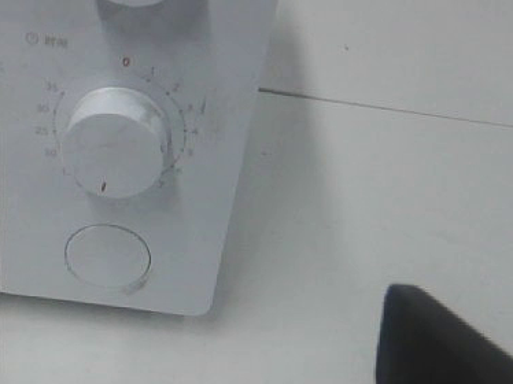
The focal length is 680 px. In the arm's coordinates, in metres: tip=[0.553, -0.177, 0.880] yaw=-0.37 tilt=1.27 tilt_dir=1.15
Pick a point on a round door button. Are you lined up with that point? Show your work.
Round door button: pixel (109, 255)
Spot straight below the gripper: below the picture
Gap right in the picture ≈ -0.014 m
Gap up in the picture ≈ 0.118 m
Picture right, in the arm's axes = (cos(yaw), sin(yaw)) = (cos(-0.37), sin(-0.37)) = (0.932, -0.362)
Picture up, in the arm's axes = (-sin(yaw), cos(yaw)) = (0.362, 0.932)
Move = gap right × picture right + gap up × picture up = -0.014 × (0.932, -0.362) + 0.118 × (0.362, 0.932) = (0.030, 0.115) m
New position = tip + move = (0.553, -0.177) + (0.030, 0.115) = (0.583, -0.062) m
Length of the move = √(0.030² + 0.115²) = 0.119 m
Lined up (within 0.02 m)? 0.119 ≥ 0.02, so no
